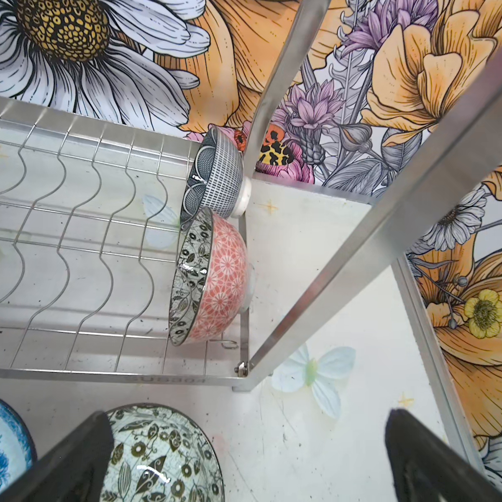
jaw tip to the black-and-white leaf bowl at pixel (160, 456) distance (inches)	7
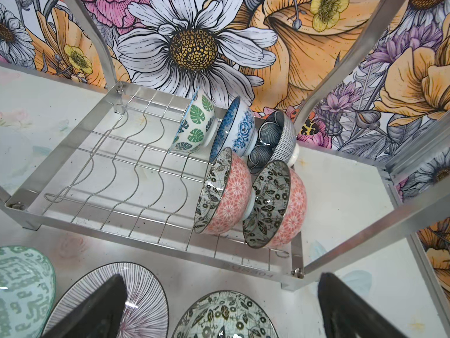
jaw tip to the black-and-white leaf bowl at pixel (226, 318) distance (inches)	7
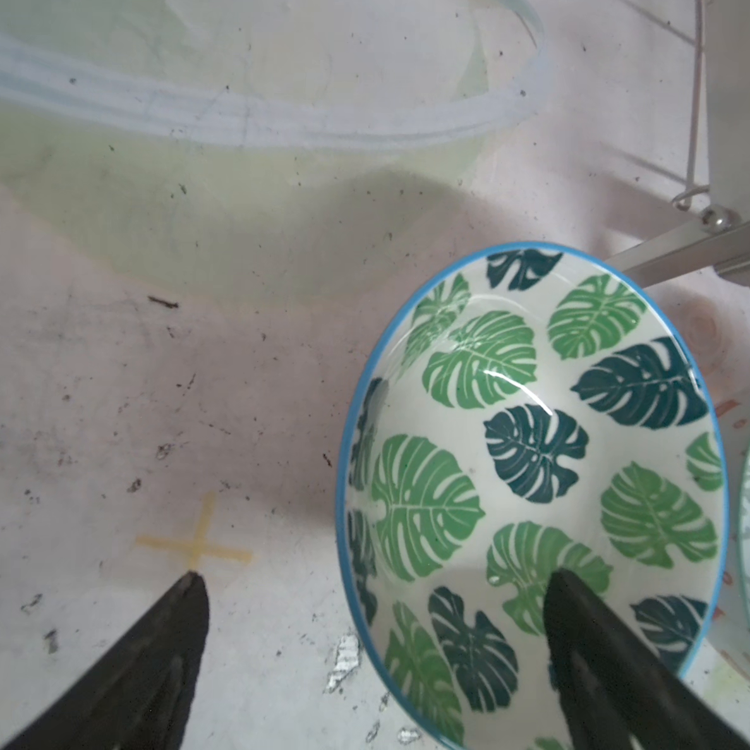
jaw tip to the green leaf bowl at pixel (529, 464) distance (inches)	4
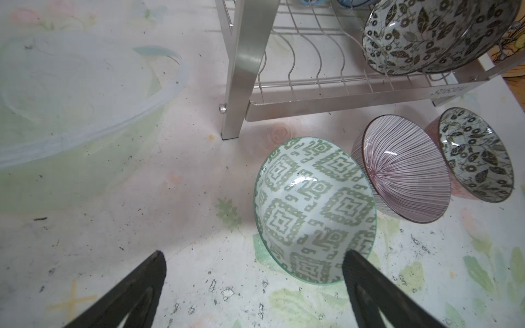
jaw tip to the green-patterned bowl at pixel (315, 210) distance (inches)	5
